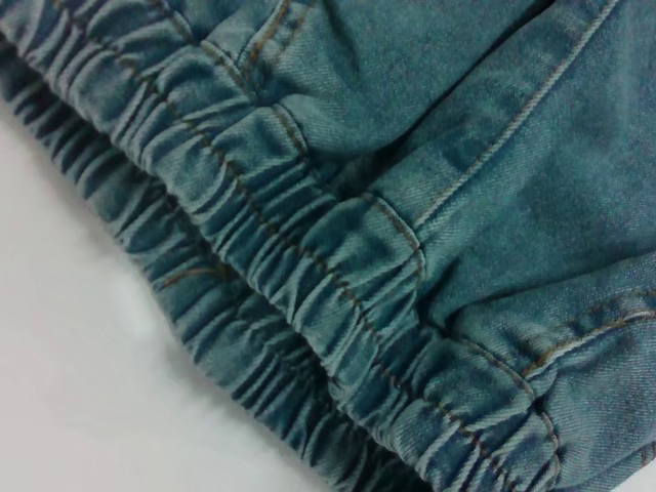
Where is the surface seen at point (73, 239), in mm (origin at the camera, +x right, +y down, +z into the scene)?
(-74, -3, 189)

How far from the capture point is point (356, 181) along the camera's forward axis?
208 mm

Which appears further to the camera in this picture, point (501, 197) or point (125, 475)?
point (501, 197)

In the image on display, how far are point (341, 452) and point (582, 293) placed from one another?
0.340 feet

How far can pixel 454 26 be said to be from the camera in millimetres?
224

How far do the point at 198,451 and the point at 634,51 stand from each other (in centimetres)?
21.5

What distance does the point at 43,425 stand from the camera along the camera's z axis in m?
0.181

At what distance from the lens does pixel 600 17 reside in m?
0.230

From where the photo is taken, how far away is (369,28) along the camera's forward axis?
0.214 metres

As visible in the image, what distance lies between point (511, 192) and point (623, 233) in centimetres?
5.0

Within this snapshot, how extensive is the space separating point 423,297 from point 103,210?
106mm

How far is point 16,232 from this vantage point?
184 mm

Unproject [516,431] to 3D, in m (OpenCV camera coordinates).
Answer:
(0.063, 0.059, 0.202)

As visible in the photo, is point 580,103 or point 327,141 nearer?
point 327,141

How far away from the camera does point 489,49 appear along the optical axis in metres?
0.226

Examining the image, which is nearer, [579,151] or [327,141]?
[327,141]

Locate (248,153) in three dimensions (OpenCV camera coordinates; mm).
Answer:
(-22, -29, 188)

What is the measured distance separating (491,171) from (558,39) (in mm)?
57

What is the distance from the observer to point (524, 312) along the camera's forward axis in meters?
0.218

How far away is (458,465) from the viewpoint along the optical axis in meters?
0.196

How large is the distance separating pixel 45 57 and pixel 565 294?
185 millimetres
